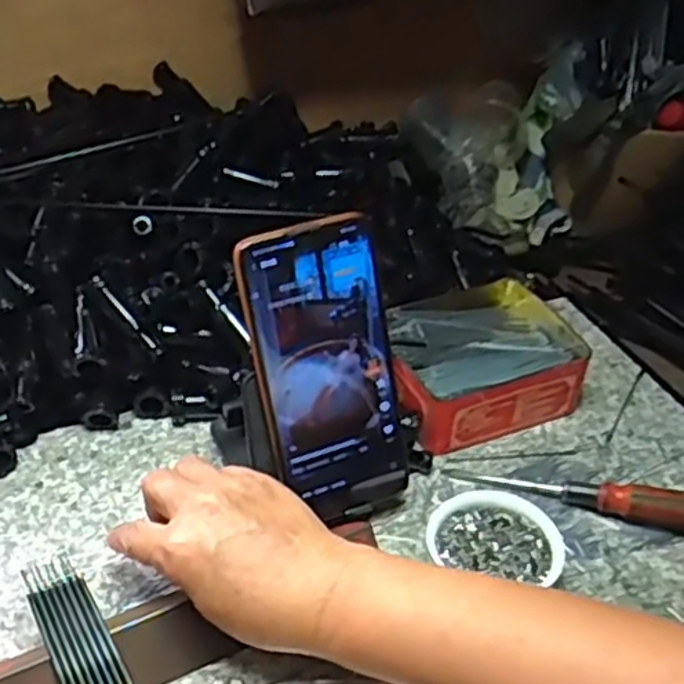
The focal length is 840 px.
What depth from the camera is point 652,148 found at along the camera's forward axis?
0.73 m

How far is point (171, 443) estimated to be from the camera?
55.3 centimetres

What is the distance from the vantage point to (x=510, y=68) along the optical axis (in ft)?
2.60

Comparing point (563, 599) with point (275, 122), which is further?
point (275, 122)

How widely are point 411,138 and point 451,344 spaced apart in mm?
285

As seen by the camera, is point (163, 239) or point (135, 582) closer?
point (135, 582)

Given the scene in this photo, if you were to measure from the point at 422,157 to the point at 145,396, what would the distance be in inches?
14.89

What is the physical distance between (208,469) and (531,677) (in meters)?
0.19

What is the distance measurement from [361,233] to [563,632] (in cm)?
22.4

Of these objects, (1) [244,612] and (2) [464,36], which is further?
(2) [464,36]

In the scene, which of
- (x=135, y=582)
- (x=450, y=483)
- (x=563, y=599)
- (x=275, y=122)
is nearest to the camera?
(x=563, y=599)

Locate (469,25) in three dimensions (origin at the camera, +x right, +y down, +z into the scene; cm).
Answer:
(10.5, -26.5, 74.6)

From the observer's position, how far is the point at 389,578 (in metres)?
0.38

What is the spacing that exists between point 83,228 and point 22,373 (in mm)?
122

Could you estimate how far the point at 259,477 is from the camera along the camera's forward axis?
1.373 ft

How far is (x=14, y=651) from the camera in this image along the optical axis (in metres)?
0.42

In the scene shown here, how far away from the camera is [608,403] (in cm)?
60.2

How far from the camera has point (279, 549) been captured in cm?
38.6

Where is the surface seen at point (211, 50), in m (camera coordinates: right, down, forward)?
(-0.111, -0.240, 0.715)

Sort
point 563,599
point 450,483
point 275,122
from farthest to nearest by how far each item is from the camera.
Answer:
point 275,122 > point 450,483 > point 563,599

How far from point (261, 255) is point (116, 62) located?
331mm

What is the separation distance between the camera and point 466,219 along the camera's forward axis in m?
0.76

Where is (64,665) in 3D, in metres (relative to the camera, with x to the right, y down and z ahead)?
(-0.137, 0.159, 0.393)
